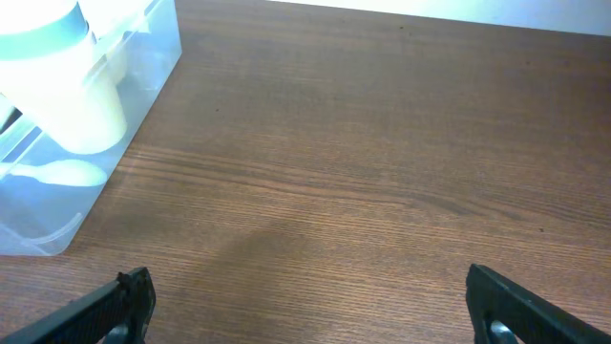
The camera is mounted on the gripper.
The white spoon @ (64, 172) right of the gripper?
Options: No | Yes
No

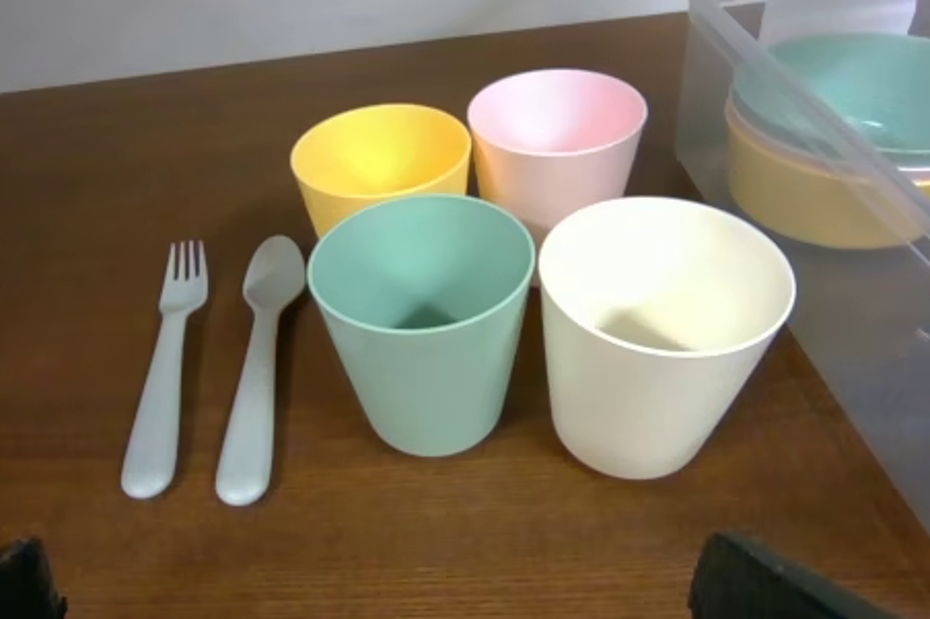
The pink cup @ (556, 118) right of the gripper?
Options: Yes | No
Yes

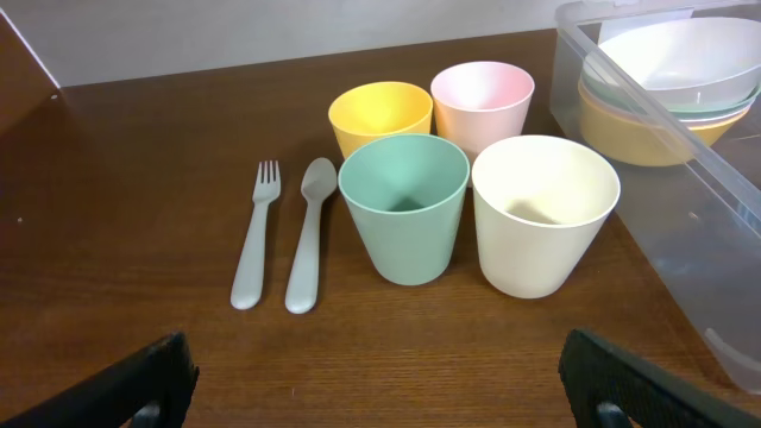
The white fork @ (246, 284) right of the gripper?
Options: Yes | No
No

